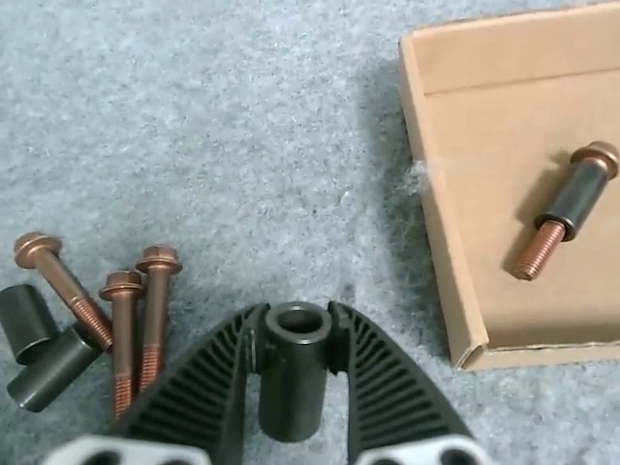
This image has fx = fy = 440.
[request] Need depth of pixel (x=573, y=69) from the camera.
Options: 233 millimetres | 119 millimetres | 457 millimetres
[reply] 233 millimetres
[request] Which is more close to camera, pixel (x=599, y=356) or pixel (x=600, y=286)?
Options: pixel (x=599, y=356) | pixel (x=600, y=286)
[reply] pixel (x=599, y=356)
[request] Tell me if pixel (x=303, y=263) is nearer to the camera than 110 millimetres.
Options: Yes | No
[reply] No
